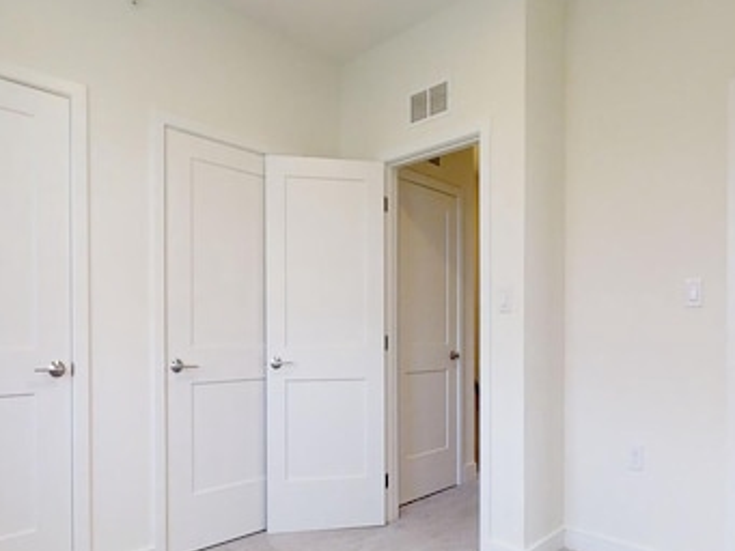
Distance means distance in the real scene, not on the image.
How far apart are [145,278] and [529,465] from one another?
1.97m

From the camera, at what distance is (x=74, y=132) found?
8.03 feet

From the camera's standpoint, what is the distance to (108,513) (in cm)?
237

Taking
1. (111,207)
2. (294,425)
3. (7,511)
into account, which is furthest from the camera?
(294,425)

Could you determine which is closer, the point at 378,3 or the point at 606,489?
the point at 606,489

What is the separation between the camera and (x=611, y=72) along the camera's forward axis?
267 centimetres

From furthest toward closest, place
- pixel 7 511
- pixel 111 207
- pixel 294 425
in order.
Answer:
pixel 294 425, pixel 111 207, pixel 7 511

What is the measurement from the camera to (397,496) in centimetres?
315

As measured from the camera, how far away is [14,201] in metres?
2.26

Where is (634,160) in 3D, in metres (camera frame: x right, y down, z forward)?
(1.24, -0.51, 2.53)

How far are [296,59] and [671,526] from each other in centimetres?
313

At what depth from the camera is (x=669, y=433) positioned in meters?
2.30

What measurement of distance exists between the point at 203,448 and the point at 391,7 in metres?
2.45

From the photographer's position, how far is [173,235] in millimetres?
2715

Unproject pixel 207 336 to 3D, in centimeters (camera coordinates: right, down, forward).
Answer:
(-80, 33, 280)

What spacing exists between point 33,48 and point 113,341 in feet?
3.99

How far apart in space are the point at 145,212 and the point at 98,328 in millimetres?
576

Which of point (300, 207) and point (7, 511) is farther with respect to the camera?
point (300, 207)

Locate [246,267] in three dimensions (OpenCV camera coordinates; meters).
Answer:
(-0.64, -0.02, 3.00)

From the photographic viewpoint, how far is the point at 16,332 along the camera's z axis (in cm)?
222

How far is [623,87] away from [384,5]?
126cm

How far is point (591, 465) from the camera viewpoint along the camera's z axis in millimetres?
2539

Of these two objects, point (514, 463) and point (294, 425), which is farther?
point (294, 425)
